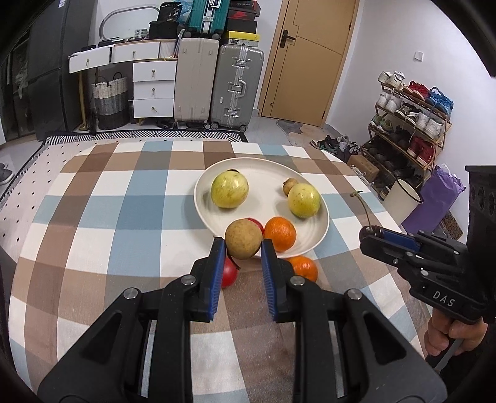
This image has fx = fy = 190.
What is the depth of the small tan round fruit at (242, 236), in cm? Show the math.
Actual span ≈ 2.6 cm
Edge pixels: (235, 257), (249, 220)
Span in pixels = √((249 - 235)² + (257 - 220)²) = 40 px
Depth = focal length × actual span / span in pixels = 190 × 2.6 / 40 = 12.3 cm
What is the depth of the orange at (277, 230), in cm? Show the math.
Actual span ≈ 4.0 cm
Edge pixels: (269, 220), (291, 246)
Span in pixels = √((291 - 269)² + (246 - 220)²) = 34 px
Depth = focal length × actual span / span in pixels = 190 × 4.0 / 34 = 22.4 cm
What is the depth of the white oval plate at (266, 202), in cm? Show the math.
Actual span ≈ 19.5 cm
Edge pixels: (196, 183), (328, 227)
Span in pixels = √((328 - 196)² + (227 - 183)²) = 139 px
Depth = focal length × actual span / span in pixels = 190 × 19.5 / 139 = 26.7 cm
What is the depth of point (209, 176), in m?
0.286
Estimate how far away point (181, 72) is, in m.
1.157
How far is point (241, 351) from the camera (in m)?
0.133
